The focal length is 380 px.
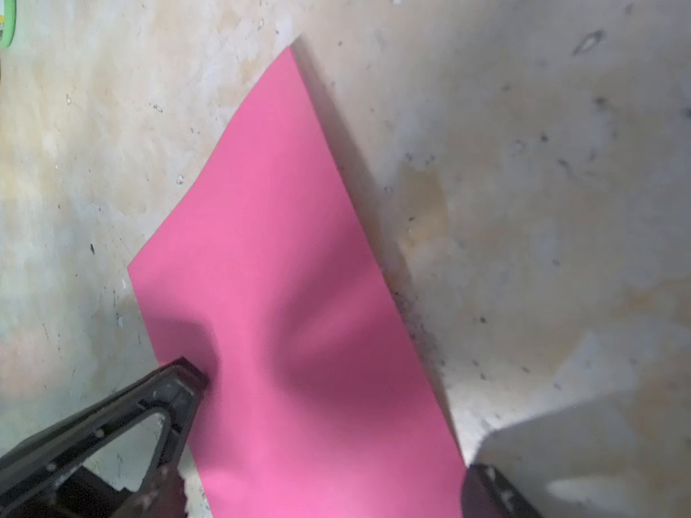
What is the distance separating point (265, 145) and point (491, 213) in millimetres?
74

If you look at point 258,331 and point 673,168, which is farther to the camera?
point 258,331

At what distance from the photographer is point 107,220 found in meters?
0.20

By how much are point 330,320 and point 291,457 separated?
5.4cm

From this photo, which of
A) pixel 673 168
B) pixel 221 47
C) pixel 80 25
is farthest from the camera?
pixel 80 25

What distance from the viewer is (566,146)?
82 mm

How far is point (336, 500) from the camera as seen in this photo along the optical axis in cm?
12.7

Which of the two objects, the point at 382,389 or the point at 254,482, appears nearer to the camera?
the point at 382,389

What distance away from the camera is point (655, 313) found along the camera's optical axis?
0.252ft

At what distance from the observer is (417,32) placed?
9.6 centimetres

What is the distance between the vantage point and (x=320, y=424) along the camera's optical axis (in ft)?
0.42

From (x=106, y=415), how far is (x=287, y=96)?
0.11 meters

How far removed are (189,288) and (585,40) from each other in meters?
0.15

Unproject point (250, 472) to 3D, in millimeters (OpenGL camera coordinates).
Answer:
(-39, -81, -152)

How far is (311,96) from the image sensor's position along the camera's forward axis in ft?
0.38

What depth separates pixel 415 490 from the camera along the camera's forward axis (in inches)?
4.35

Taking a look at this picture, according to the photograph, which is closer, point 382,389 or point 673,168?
point 673,168

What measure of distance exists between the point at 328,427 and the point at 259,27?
12.3 cm

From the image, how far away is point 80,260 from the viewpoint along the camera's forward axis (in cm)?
23.2

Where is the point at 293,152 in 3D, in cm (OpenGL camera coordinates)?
(-1.7, 3.1, -12.1)

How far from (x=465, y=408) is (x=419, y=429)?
1.5 centimetres

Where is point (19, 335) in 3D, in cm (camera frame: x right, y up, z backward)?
(-31.2, -6.8, -34.0)

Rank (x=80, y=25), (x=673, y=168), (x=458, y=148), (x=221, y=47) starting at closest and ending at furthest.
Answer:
(x=673, y=168), (x=458, y=148), (x=221, y=47), (x=80, y=25)
